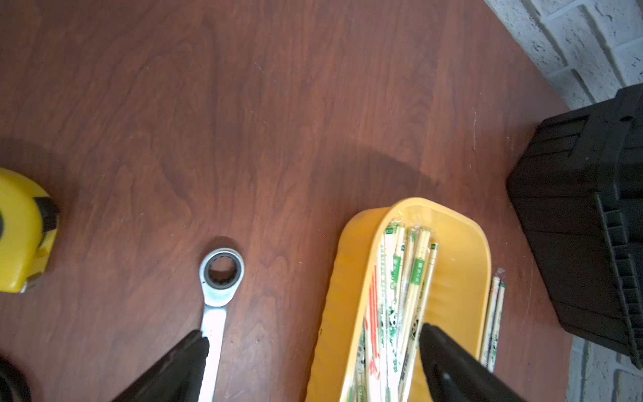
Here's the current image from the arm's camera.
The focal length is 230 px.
Measured left/right from the fingertips, the silver wrench at pixel (217, 290) sits 7.3 centimeters left.
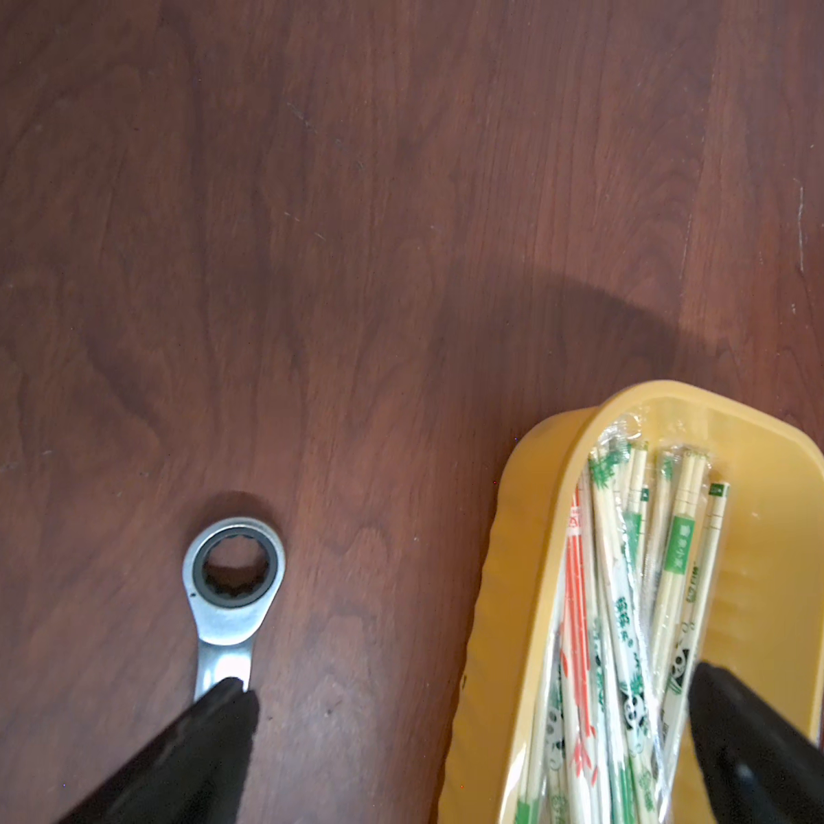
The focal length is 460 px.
Measured left/right from the fingertips, the silver wrench at pixel (229, 616) sits 8.4 centimeters left.
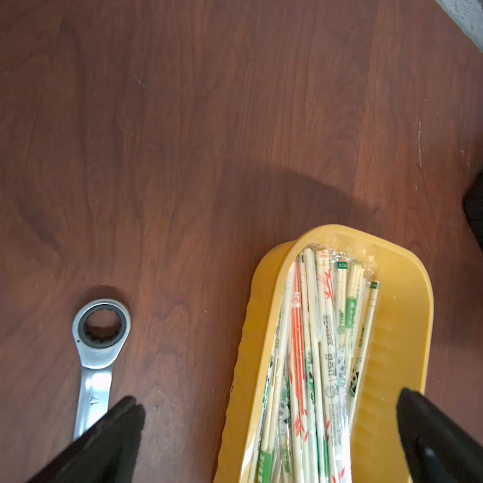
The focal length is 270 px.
Measured left/right from the fingertips, the silver ratchet wrench at pixel (98, 351) sits 10.9 centimeters left.
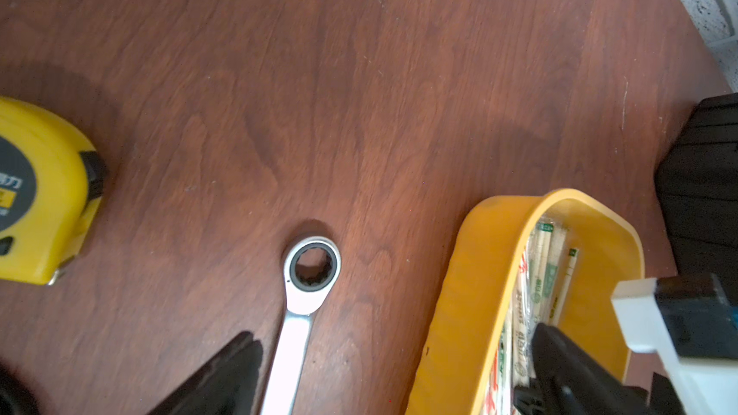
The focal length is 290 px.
Measured left/right from the fingertips, the silver ratchet wrench at pixel (307, 292) sits 5.1 centimeters left.
